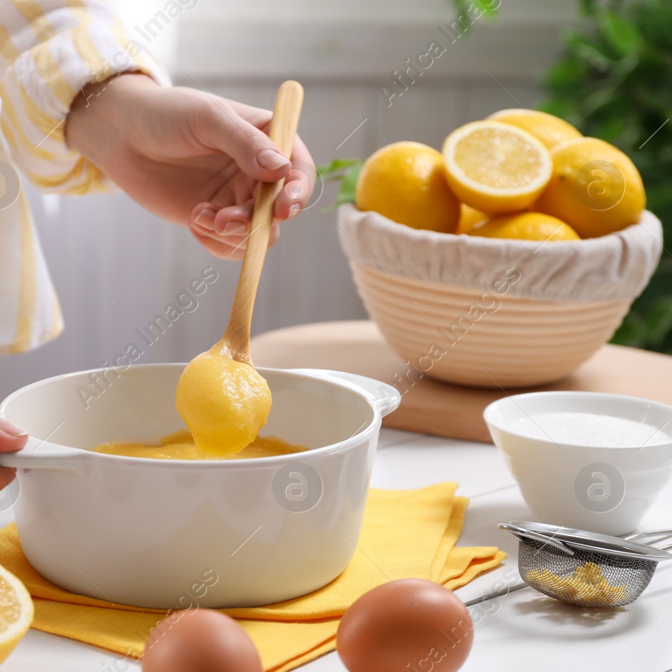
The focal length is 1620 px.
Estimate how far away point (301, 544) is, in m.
0.762
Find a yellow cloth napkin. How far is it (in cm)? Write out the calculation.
Location: (295, 620)
Opposite edges: (33, 620), (497, 548)
Span in pixels = √((497 − 33)² + (620 − 548)²) = 470 px
True span ≈ 23.2 cm
Distance = focal length × true span / span in pixels = 1620 × 23.2 / 470 = 80.0 cm
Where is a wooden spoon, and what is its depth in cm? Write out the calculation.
Location: (227, 363)
Opposite edges: (212, 453), (292, 84)
Span in pixels = √((292 − 212)² + (453 − 84)²) = 378 px
True span ≈ 19.6 cm
Distance = focal length × true span / span in pixels = 1620 × 19.6 / 378 = 84.0 cm
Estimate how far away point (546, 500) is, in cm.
86.9
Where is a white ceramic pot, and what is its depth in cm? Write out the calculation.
Location: (190, 498)
Opposite edges: (17, 498), (368, 487)
Span in pixels = √((368 − 17)² + (498 − 487)²) = 351 px
True span ≈ 16.6 cm
Distance = focal length × true span / span in pixels = 1620 × 16.6 / 351 = 76.6 cm
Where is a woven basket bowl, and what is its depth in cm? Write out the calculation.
Location: (485, 330)
Opposite edges: (370, 314), (602, 345)
Span in pixels = √((602 − 370)² + (345 − 314)²) = 234 px
True span ≈ 15.5 cm
Distance = focal length × true span / span in pixels = 1620 × 15.5 / 234 = 107.3 cm
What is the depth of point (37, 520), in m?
0.778
